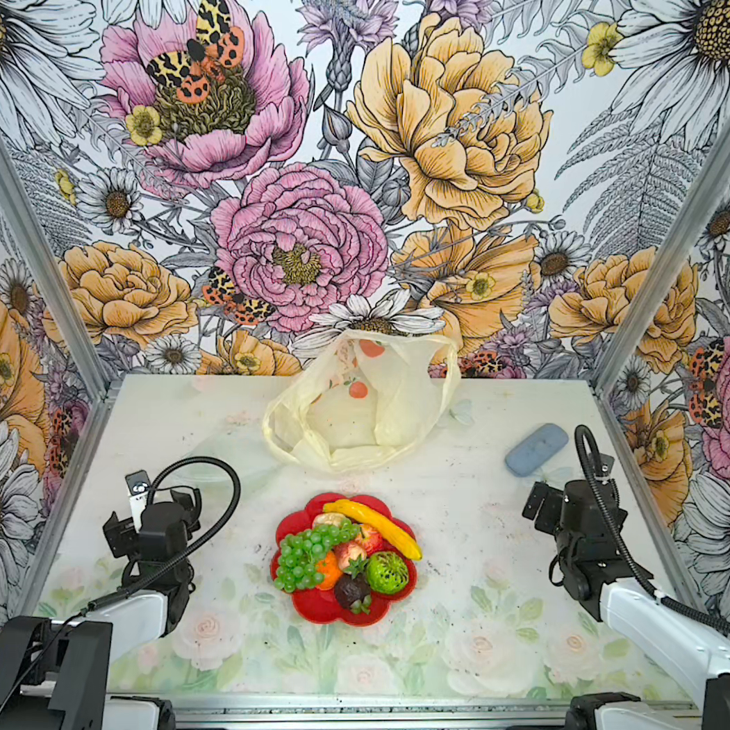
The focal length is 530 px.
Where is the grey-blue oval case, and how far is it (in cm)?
(531, 453), 106.8 cm
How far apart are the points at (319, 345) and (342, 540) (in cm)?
49.1
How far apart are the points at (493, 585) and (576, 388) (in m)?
0.579
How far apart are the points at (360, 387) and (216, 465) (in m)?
0.540
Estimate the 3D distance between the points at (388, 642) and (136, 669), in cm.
40.6
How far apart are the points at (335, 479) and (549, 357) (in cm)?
59.6
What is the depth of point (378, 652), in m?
0.850
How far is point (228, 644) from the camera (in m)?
0.862
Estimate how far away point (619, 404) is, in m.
1.221
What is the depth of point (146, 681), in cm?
82.3
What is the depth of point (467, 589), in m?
0.923
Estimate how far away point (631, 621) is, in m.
0.580
